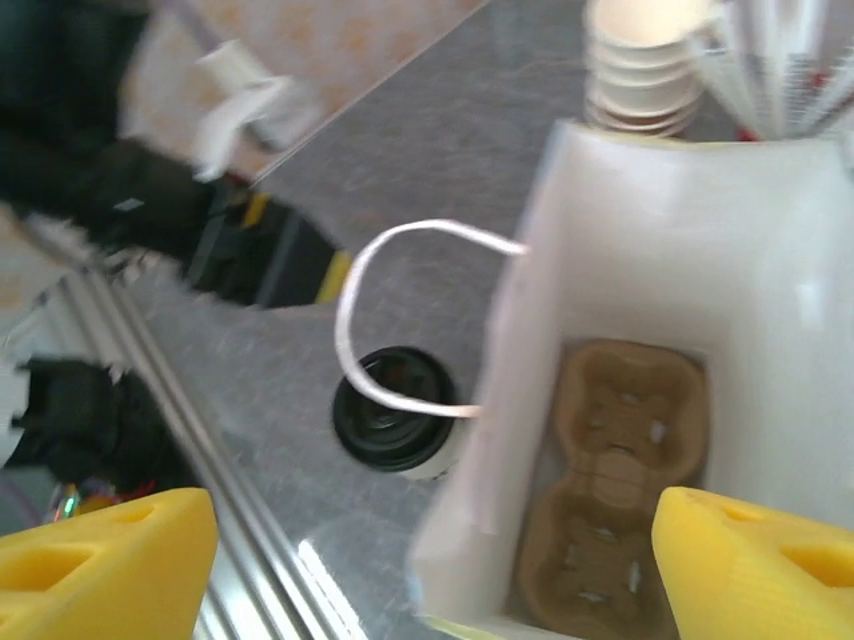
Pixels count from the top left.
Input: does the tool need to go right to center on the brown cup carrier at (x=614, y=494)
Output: yes
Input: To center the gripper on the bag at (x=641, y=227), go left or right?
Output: right
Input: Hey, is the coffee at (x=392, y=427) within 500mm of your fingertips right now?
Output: yes
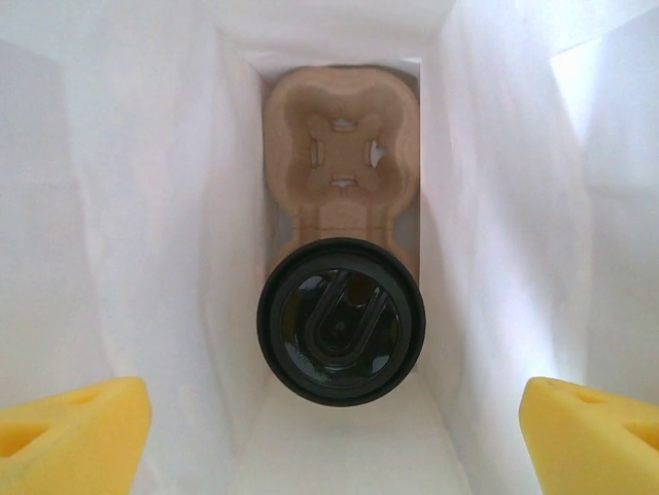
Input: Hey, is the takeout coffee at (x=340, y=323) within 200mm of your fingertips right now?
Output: yes
